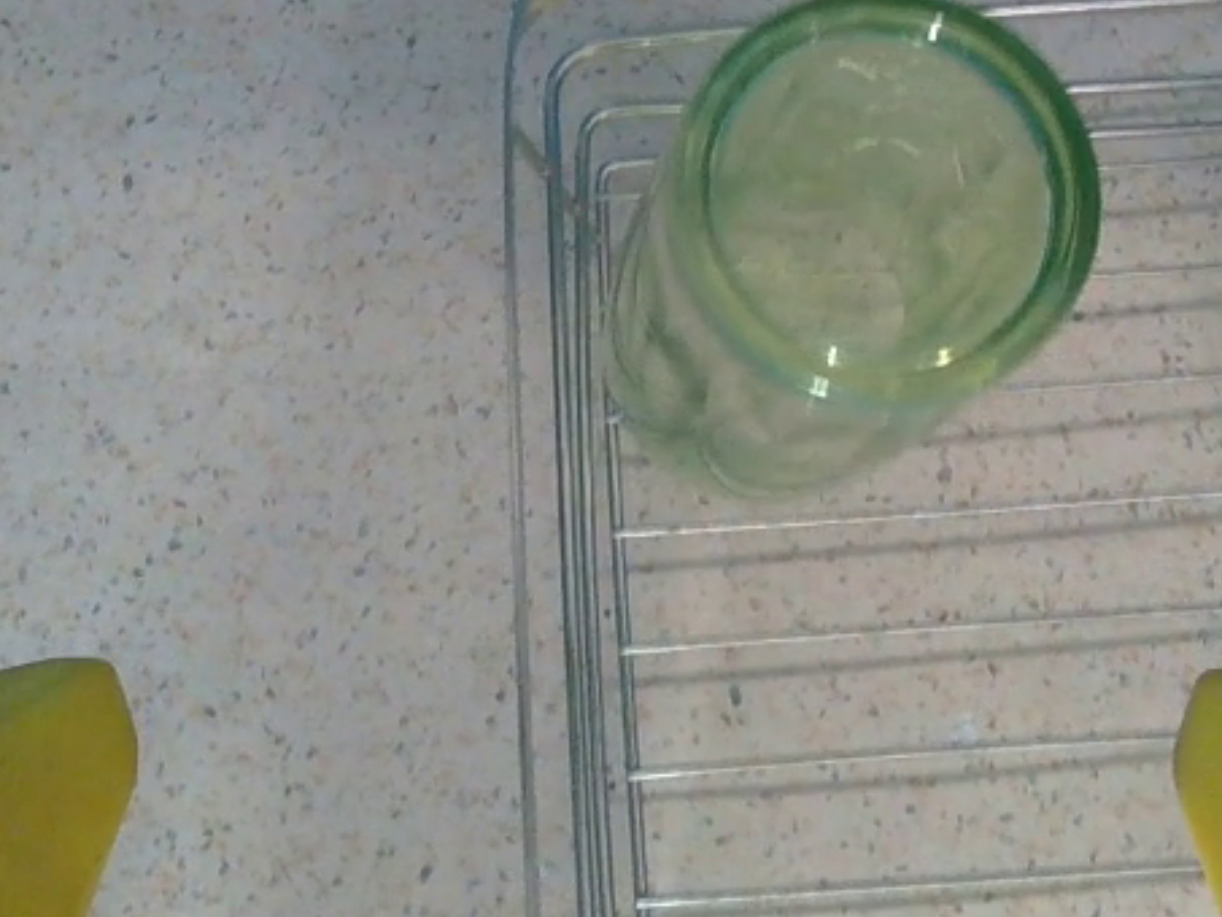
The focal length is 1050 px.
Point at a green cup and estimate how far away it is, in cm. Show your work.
Location: (864, 230)
Edges: (664, 158), (1036, 344)
Span in pixels = sqrt((1036 - 664)^2 + (344 - 158)^2) = 416 px
Real span: about 5.6 cm
Depth = focal length * real span / span in pixels = 1050 * 5.6 / 416 = 14.1 cm
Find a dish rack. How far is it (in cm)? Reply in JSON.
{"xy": [845, 732], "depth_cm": 28.6}
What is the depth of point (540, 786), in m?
0.283
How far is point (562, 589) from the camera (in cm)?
29.3
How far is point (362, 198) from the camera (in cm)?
31.5
